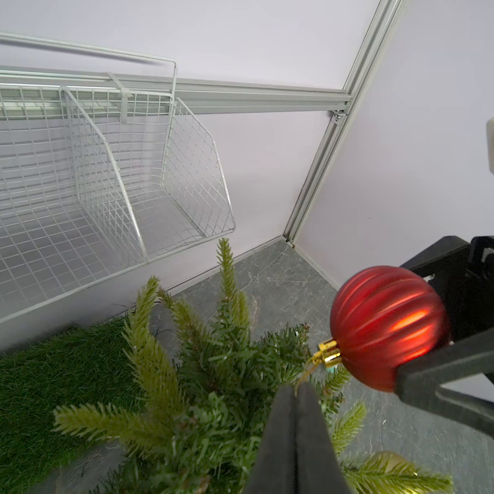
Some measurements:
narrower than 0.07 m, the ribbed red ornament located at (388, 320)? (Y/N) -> Y
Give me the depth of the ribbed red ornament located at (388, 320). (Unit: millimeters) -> 116 mm
